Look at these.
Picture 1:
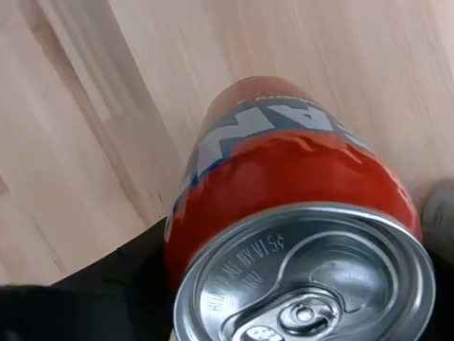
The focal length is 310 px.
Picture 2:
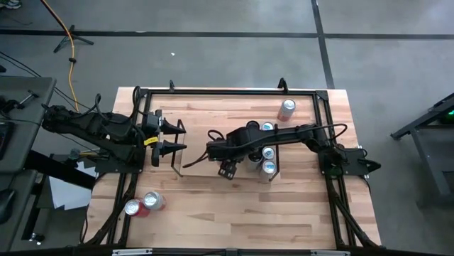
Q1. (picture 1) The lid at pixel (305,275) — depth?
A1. 0.064 meters

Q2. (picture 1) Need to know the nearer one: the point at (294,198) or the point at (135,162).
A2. the point at (294,198)

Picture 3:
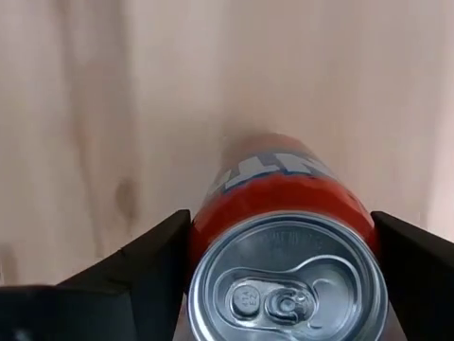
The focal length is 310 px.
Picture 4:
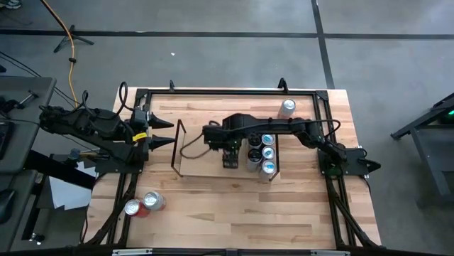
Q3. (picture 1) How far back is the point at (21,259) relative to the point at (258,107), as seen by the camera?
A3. 0.186 meters

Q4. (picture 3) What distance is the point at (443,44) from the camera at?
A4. 0.213 meters

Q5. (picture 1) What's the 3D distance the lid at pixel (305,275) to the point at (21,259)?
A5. 0.291 meters

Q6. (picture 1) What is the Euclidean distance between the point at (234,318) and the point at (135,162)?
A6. 0.210 meters

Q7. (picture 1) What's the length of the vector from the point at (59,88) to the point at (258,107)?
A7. 0.220 meters

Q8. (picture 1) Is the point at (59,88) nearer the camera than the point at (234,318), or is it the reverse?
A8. the point at (234,318)

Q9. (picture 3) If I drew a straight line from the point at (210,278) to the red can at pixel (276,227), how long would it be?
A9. 0.023 meters

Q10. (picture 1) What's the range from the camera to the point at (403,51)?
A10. 0.194 meters

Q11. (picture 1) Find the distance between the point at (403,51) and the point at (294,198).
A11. 0.191 meters

